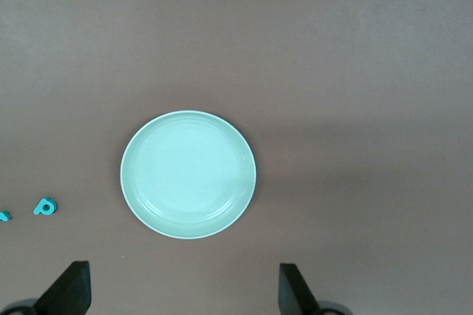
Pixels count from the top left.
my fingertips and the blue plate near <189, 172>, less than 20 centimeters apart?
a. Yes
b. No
b
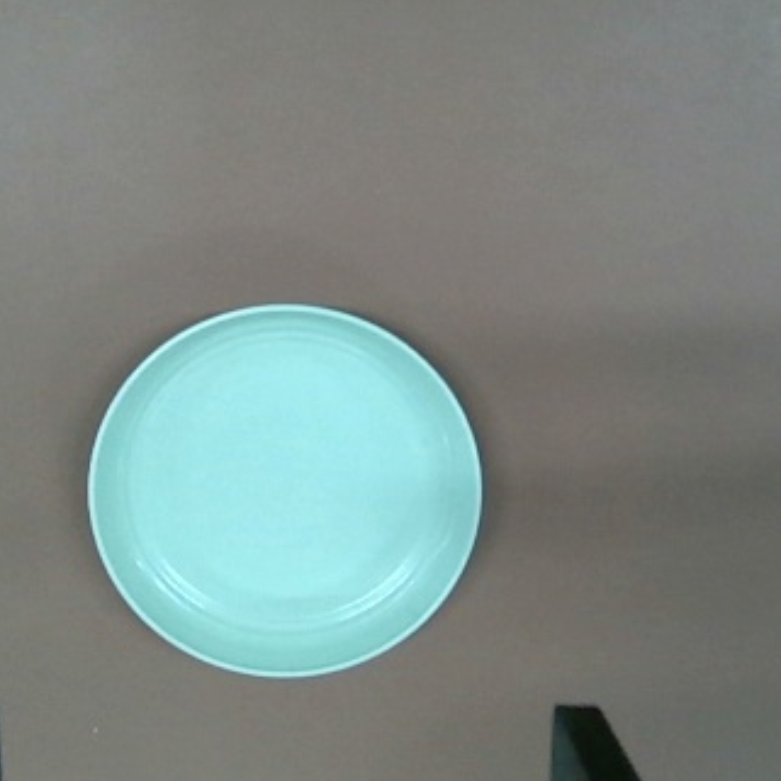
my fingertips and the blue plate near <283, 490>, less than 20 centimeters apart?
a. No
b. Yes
a
